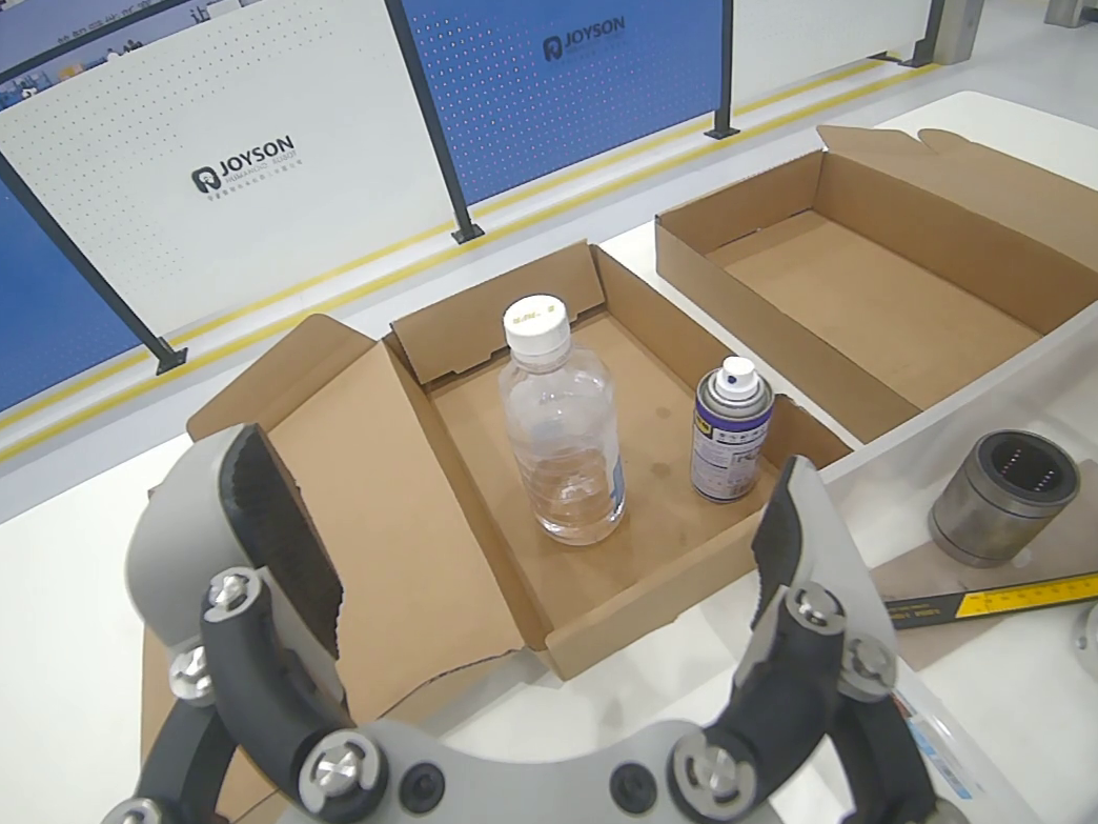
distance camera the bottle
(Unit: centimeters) 25.8
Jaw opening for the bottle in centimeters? 5.8
